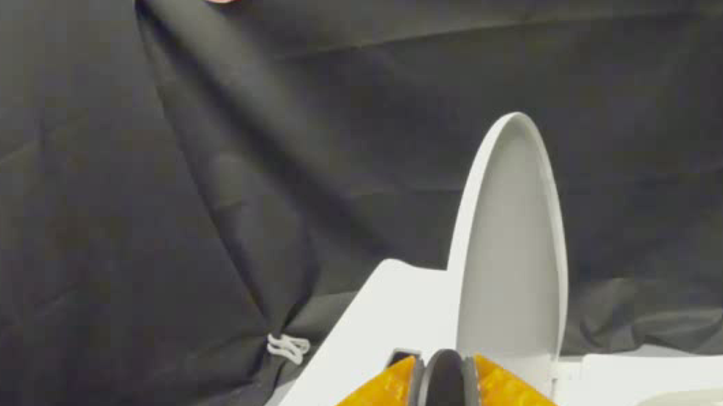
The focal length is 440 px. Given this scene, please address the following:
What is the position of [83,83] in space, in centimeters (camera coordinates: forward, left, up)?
(90.6, 72.6, 32.6)

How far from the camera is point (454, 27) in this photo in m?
0.807

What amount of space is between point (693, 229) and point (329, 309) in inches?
44.86

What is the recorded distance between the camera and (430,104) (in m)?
0.937

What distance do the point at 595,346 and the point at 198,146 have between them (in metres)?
1.354

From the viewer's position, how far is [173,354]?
1173 mm

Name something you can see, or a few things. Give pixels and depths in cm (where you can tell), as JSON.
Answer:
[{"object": "tank", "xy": [381, 309], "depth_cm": 51.0}, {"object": "white toilet lid", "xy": [509, 239]}]

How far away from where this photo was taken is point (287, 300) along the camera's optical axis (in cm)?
146.7

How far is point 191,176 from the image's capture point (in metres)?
1.245

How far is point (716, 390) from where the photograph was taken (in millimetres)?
366

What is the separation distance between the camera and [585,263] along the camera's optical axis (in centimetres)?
101.0

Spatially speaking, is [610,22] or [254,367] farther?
[254,367]

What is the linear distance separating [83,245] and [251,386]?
684 mm

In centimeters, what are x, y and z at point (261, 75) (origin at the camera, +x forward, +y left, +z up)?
(106.7, 26.9, 36.7)

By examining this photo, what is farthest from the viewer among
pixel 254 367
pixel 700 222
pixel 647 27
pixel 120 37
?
pixel 254 367

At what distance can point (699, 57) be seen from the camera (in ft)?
2.041

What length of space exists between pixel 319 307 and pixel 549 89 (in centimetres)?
108.2

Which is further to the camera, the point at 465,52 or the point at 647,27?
the point at 465,52
